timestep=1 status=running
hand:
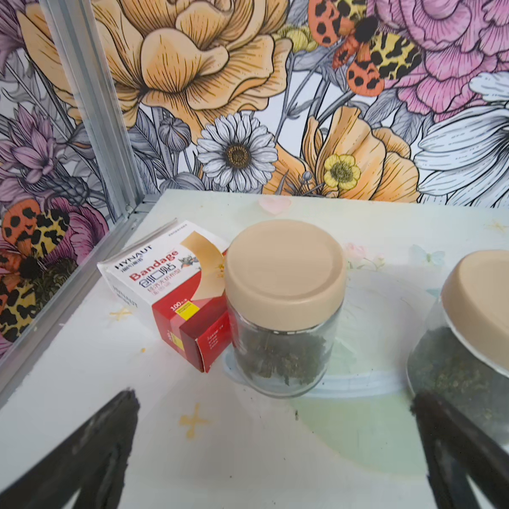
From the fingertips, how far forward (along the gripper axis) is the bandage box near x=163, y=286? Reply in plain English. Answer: 15.0cm ahead.
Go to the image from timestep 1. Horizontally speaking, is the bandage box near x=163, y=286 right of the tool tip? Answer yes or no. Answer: No
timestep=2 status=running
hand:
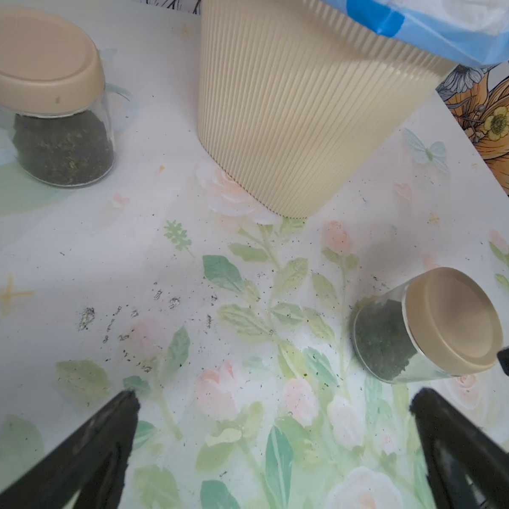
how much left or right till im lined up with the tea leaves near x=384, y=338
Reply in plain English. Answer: Around 9.8cm right.
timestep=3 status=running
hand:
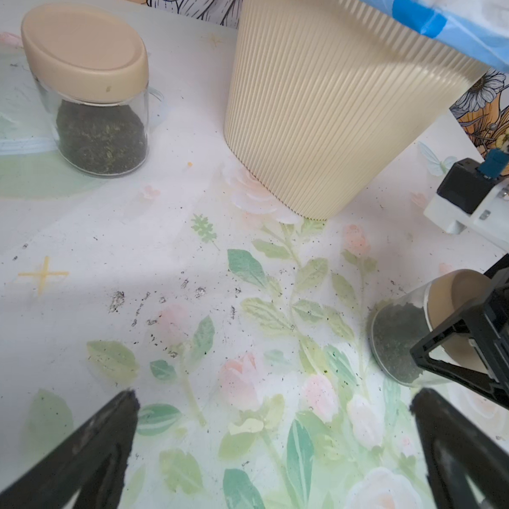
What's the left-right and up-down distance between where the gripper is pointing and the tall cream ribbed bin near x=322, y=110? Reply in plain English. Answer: It needs 3.7cm right and 7.4cm up.
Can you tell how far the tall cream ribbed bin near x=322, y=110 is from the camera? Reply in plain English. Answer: 25.3cm, roughly.
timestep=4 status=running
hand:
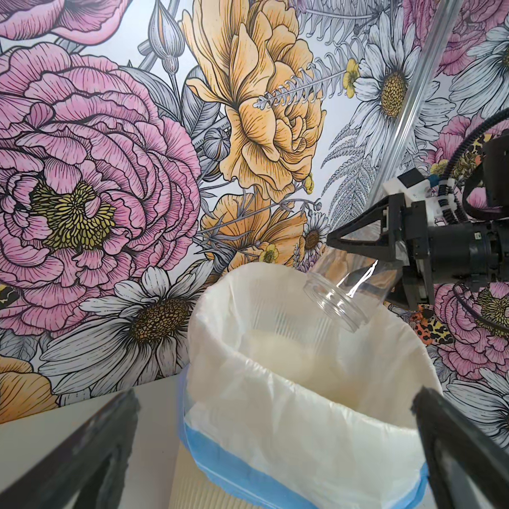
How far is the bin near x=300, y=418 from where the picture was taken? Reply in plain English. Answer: 20.7cm, roughly.
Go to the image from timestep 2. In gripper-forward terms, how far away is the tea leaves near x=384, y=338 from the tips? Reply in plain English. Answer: Roughly 14.2cm ahead of the tips.
